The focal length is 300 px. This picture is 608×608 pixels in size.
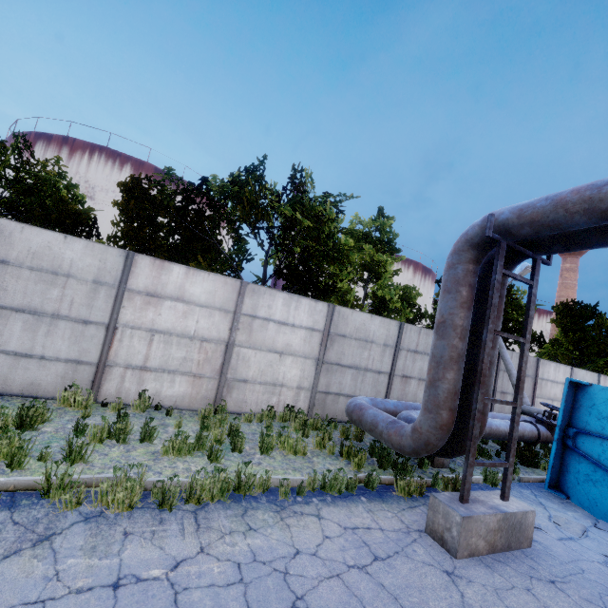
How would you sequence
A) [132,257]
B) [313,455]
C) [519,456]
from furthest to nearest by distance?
[519,456]
[132,257]
[313,455]

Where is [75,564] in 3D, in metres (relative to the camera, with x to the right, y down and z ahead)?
(-2.22, 2.53, 2.95)

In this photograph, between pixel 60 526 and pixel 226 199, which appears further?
pixel 226 199

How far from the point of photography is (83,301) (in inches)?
282

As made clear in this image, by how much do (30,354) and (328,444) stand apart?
7047 millimetres

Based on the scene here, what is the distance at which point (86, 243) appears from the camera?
23.6 ft

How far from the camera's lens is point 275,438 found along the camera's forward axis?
659 centimetres

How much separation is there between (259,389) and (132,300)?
4.17 metres

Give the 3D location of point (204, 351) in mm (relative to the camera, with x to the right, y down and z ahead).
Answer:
(-2702, 1280, 8273)

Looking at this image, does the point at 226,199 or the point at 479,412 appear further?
the point at 226,199

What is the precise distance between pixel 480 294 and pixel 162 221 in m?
9.78

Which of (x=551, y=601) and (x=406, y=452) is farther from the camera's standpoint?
(x=406, y=452)

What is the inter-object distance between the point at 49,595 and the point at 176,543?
1.15m

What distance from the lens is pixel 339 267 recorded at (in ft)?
42.1

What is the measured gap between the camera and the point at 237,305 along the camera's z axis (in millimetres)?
8617

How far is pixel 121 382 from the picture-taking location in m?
7.46

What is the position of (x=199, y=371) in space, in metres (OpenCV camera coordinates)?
(-2.81, 1.84, 8.22)

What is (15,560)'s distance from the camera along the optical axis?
2859mm

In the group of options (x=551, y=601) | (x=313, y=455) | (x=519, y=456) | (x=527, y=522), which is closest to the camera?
(x=551, y=601)

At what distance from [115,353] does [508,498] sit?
338 inches

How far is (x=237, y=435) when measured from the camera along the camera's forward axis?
6.18m

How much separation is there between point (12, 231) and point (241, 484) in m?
7.21

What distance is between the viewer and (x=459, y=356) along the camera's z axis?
529cm
